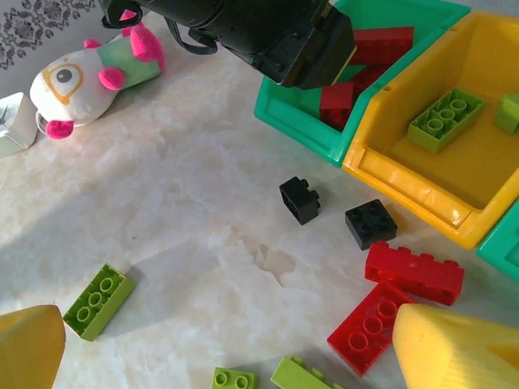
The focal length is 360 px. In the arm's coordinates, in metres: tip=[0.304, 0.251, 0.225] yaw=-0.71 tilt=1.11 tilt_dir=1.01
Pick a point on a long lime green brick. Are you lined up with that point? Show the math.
Long lime green brick: pixel (98, 300)
Spot straight below the gripper: below the image
Offset right in the image: about -0.188 m
Offset up in the image: about 0.092 m
Image right, in the arm's axes = (cos(yaw), sin(yaw)) = (cos(-0.71), sin(-0.71)) = (0.758, -0.652)
Image up, in the arm's axes = (-sin(yaw), cos(yaw)) = (0.652, 0.758)
Move = offset right * image right + offset up * image up = -0.188 * (0.758, -0.652) + 0.092 * (0.652, 0.758) = (-0.083, 0.192) m
Goal = tip + move = (0.304, 0.251) + (-0.083, 0.192) = (0.221, 0.443) m
Distance to move = sqrt((-0.083)^2 + 0.192^2) = 0.209 m
Lined up (within 0.02 m)? 0.209 >= 0.02, so no
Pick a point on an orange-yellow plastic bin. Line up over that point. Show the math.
Orange-yellow plastic bin: pixel (410, 189)
Spot straight below the gripper: below the image
Offset right in the image: about 0.101 m
Offset up in the image: about 0.141 m
Image right, in the arm's axes = (cos(yaw), sin(yaw)) = (cos(-0.71), sin(-0.71)) = (0.758, -0.652)
Image up, in the arm's axes = (-sin(yaw), cos(yaw)) = (0.652, 0.758)
Move = offset right * image right + offset up * image up = 0.101 * (0.758, -0.652) + 0.141 * (0.652, 0.758) = (0.168, 0.041) m
Goal = tip + move = (0.304, 0.251) + (0.168, 0.041) = (0.472, 0.292) m
Distance to move = sqrt(0.168^2 + 0.041^2) = 0.173 m
Lined up already (within 0.02 m)? 0.173 >= 0.02, so no
